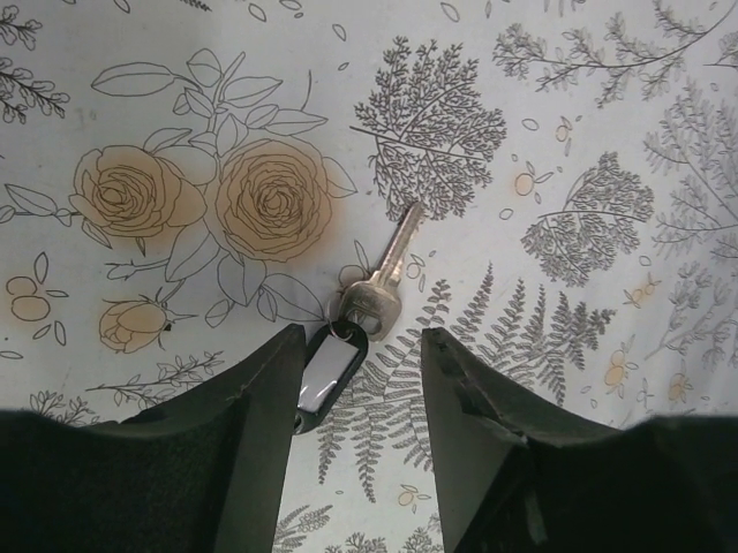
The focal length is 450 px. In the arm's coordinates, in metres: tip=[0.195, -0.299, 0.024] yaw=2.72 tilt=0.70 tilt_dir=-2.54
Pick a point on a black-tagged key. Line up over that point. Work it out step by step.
Black-tagged key: at (337, 354)
Where the gripper would land: (348, 327)
Offset right in the picture ≈ -0.004 m
Offset up in the picture ≈ -0.010 m
Picture right, in the arm's axes = (cos(yaw), sin(yaw)) = (cos(2.72), sin(2.72)) = (-0.912, 0.409)
Picture up, in the arm's axes = (-sin(yaw), cos(yaw)) = (-0.409, -0.912)
Move = offset right × picture right + offset up × picture up = -0.004 × (-0.912, 0.409) + (-0.010) × (-0.409, -0.912) = (0.008, 0.007) m
New position = tip + move = (0.195, -0.299) + (0.008, 0.007) = (0.203, -0.292) m
Length of the move = √(0.008² + 0.007²) = 0.011 m
Lined up already (within 0.02 m)? 0.011 < 0.02, so yes
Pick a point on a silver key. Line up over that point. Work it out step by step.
Silver key: at (373, 298)
Where the gripper would land: (348, 327)
Offset right in the picture ≈ 0.011 m
Offset up in the picture ≈ 0.007 m
Picture right, in the arm's axes = (cos(yaw), sin(yaw)) = (cos(2.72), sin(2.72)) = (-0.912, 0.409)
Picture up, in the arm's axes = (-sin(yaw), cos(yaw)) = (-0.409, -0.912)
Move = offset right × picture right + offset up × picture up = 0.011 × (-0.912, 0.409) + 0.007 × (-0.409, -0.912) = (-0.013, -0.002) m
New position = tip + move = (0.195, -0.299) + (-0.013, -0.002) = (0.182, -0.301) m
Length of the move = √((-0.013)² + (-0.002)²) = 0.013 m
Lined up already (within 0.02 m)? 0.013 < 0.02, so yes
